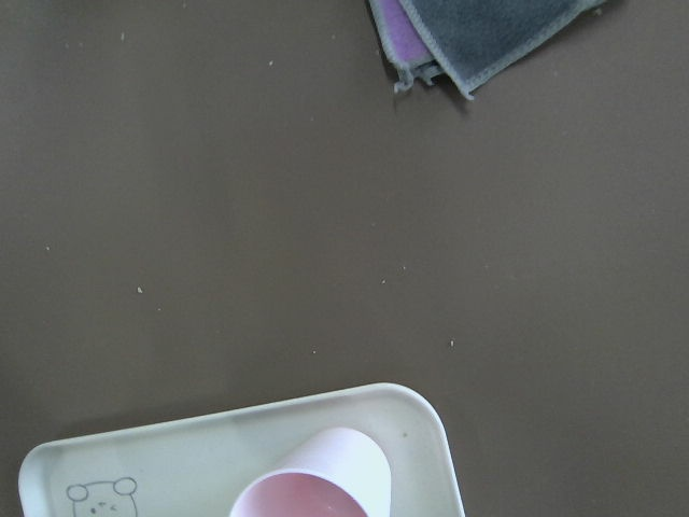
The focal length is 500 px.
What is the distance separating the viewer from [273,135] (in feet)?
1.02

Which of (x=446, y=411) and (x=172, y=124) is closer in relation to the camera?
(x=446, y=411)

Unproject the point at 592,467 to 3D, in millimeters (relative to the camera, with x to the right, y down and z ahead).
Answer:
(136, 116, 273)

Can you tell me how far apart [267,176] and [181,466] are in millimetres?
201

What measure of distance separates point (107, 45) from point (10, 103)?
89 millimetres

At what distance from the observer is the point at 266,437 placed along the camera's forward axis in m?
0.32

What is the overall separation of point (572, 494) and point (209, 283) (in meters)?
0.25

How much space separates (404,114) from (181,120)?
0.15m

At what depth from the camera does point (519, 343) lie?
0.28 metres

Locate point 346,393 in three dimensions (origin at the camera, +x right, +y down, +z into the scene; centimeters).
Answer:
(0.0, 8.2, 29.8)

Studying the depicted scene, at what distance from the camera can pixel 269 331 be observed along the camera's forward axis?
1.037 ft

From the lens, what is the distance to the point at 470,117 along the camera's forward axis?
0.28 meters

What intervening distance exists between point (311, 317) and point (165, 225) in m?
0.12

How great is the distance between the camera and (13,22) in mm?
355

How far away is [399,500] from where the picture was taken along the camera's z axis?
29.8cm

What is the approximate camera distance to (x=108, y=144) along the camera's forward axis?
13.38 inches

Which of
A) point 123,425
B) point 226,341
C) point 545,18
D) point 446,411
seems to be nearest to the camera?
point 545,18

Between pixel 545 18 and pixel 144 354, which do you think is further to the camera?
pixel 144 354

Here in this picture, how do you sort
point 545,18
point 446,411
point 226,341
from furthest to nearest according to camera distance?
point 226,341 > point 446,411 > point 545,18

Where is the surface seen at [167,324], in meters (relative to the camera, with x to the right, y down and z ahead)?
(-0.120, 0.045, 0.334)

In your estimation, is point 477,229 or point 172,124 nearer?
point 477,229

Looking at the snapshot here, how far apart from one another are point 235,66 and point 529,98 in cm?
17.9

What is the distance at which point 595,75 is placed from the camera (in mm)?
266
